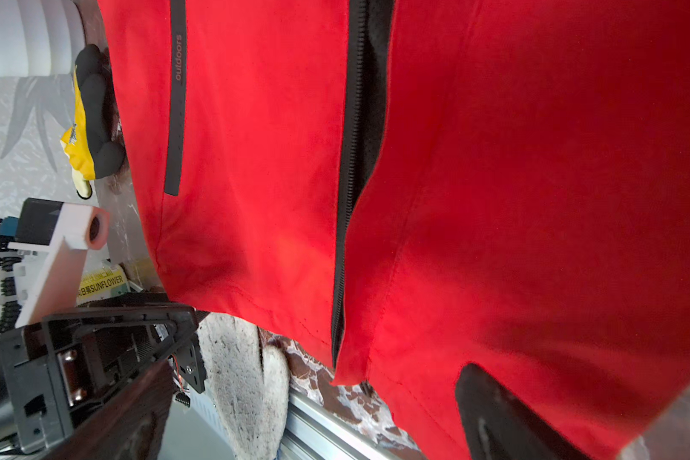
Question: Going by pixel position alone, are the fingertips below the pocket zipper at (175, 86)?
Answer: Yes.

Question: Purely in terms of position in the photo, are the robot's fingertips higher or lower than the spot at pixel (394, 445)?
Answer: Higher.

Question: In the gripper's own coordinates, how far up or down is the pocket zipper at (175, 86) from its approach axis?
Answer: 69 mm up.

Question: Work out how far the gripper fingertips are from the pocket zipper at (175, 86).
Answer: Roughly 211 mm.

